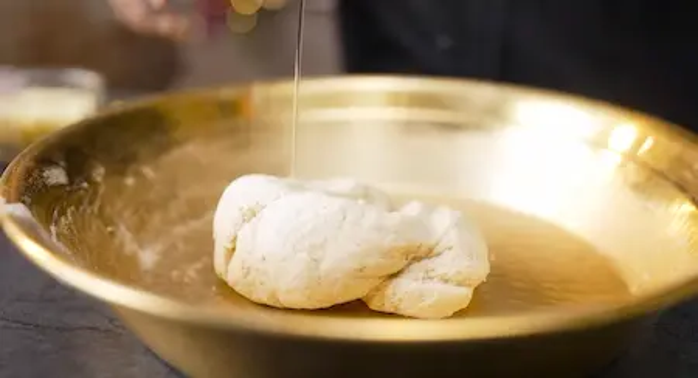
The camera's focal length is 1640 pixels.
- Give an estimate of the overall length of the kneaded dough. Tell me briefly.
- Measured end to end, the kneaded dough is approximately 14.5 cm.
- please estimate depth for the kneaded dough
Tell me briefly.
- The depth of the kneaded dough is 84.4 cm.
